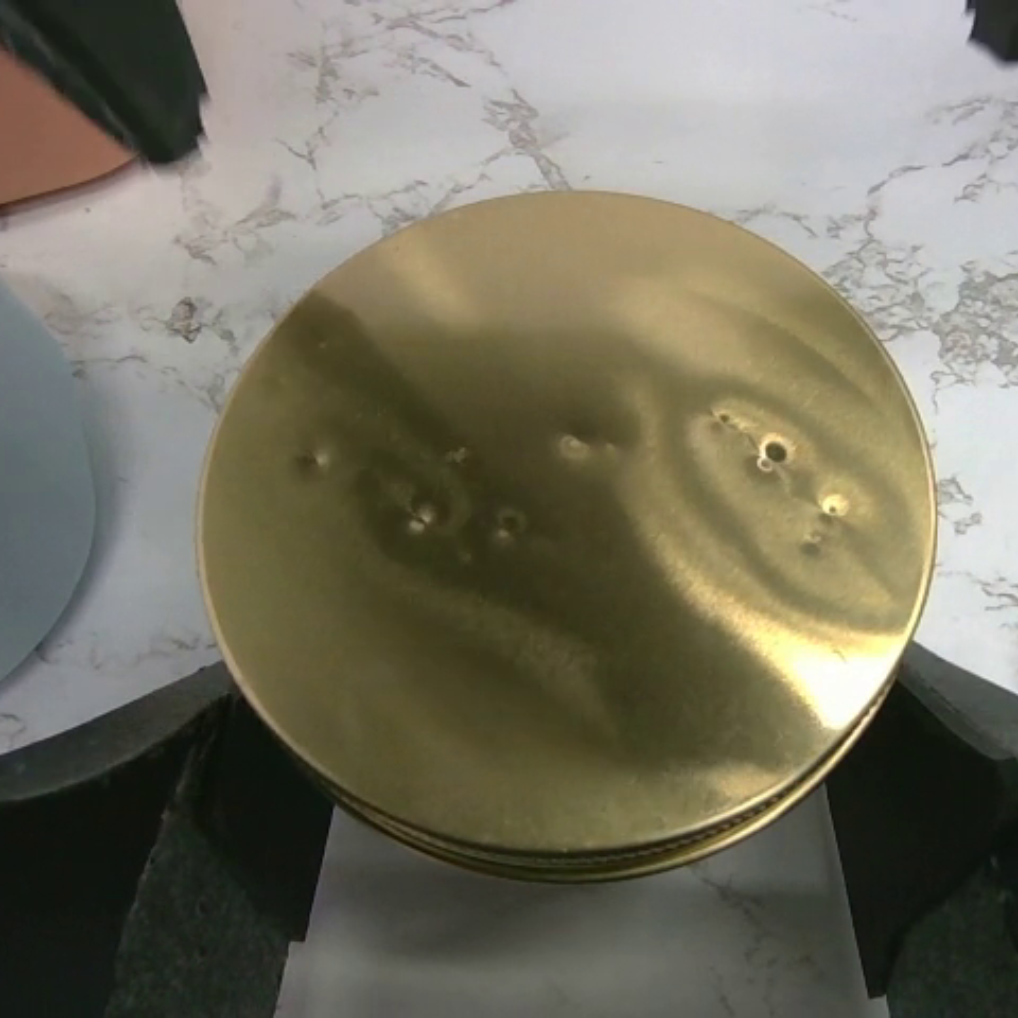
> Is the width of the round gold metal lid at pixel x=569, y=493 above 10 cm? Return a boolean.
false
